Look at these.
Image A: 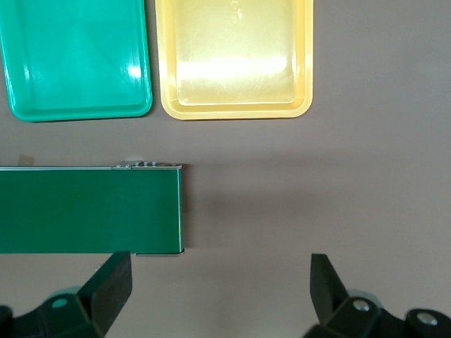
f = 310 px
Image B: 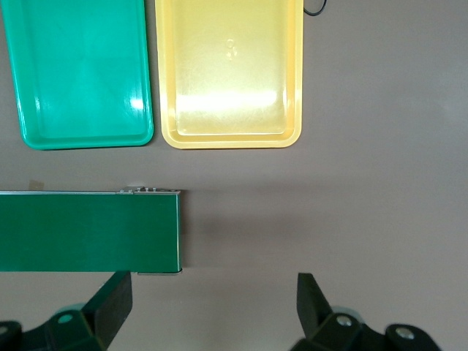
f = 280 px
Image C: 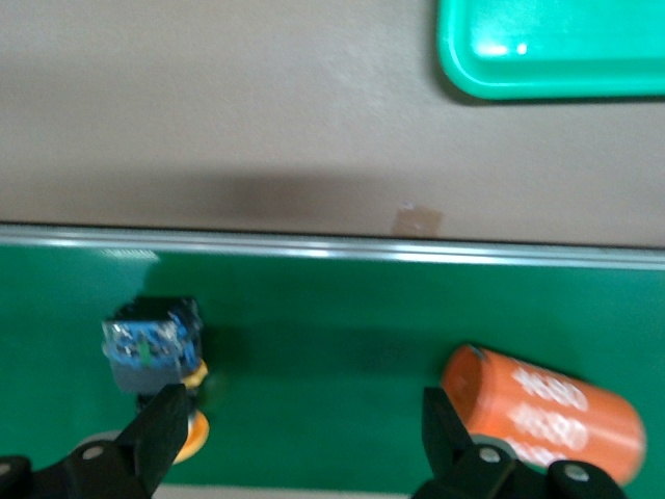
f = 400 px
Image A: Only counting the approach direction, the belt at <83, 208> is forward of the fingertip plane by 34.7 cm.
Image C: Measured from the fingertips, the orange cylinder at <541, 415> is 12.5 cm away.
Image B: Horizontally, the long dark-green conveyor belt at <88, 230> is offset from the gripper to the left.
